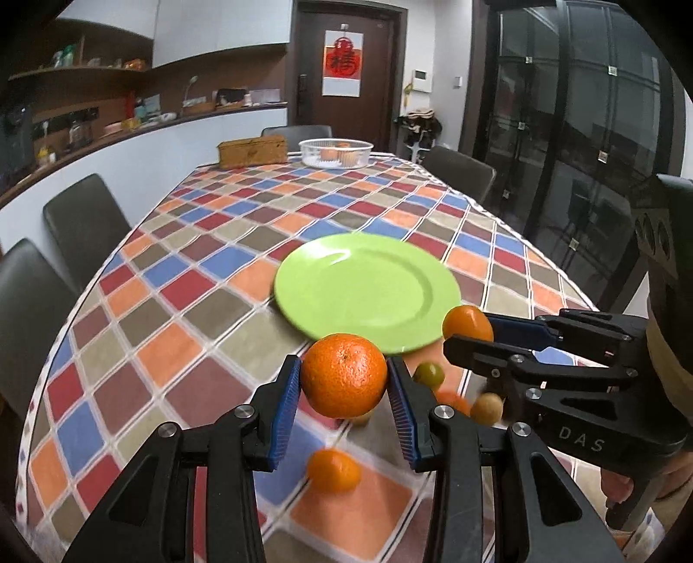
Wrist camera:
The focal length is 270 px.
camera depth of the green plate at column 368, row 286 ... 324 millimeters.
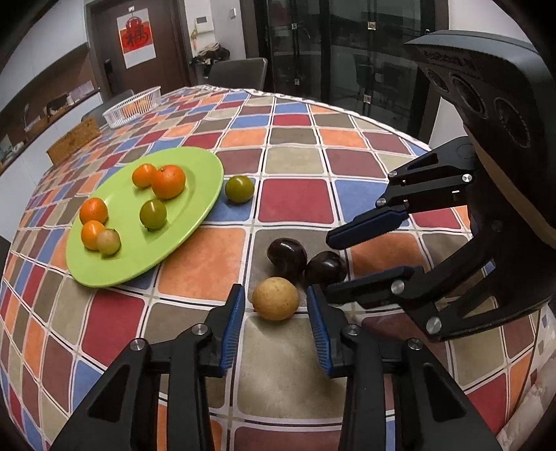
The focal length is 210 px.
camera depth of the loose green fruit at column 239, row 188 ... 194 millimeters.
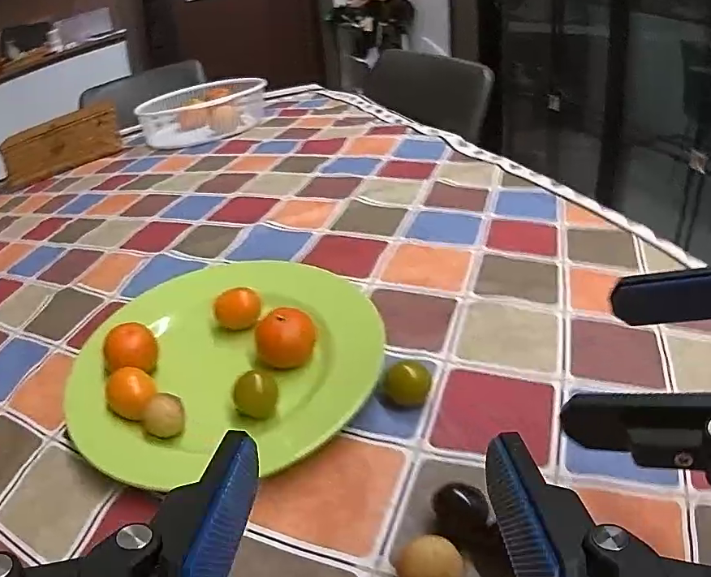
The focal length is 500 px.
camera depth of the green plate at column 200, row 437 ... 273 millimeters.
